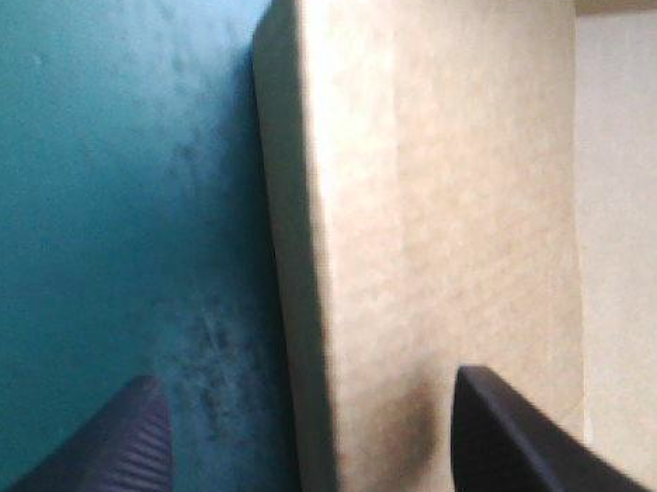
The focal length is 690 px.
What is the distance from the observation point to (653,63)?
0.749ft

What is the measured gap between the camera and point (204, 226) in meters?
0.201

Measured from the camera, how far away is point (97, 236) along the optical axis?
0.636 ft

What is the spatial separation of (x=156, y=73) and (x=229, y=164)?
32 mm

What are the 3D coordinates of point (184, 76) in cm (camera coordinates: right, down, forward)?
(-4.0, -4.7, 19.2)

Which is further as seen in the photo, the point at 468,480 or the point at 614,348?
the point at 614,348

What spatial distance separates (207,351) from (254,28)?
0.314 ft

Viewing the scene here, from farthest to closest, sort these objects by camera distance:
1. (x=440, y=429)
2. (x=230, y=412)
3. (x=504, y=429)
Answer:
1. (x=230, y=412)
2. (x=440, y=429)
3. (x=504, y=429)

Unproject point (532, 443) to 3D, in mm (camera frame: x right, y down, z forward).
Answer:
(26, 25, 91)

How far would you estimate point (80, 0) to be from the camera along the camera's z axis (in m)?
0.182

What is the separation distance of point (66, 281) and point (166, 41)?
0.073m

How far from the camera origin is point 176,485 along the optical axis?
21.6 cm

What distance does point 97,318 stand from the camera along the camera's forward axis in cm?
19.9

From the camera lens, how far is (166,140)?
19.3 cm

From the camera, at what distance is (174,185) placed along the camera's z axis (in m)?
0.196

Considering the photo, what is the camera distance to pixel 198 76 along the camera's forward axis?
0.632 feet

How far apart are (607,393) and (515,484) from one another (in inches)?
6.92

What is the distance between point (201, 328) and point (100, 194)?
49 mm

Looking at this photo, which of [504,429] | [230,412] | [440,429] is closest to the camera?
[504,429]

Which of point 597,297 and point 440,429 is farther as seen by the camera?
point 597,297

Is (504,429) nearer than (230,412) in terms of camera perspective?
Yes

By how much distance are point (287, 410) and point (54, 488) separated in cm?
14.2

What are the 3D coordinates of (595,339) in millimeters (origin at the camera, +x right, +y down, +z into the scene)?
(92, 32, 244)
